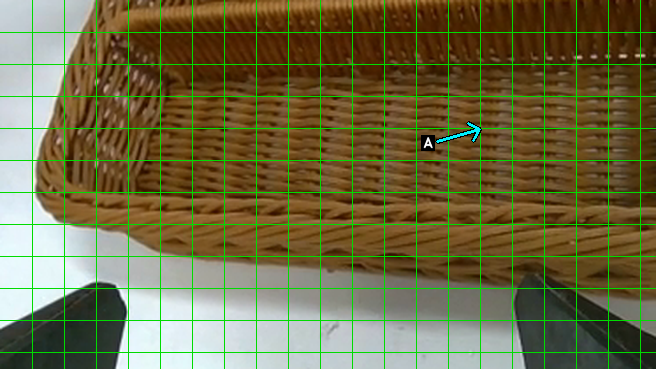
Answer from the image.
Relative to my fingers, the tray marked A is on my right.
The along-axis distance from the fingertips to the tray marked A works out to 135 mm.
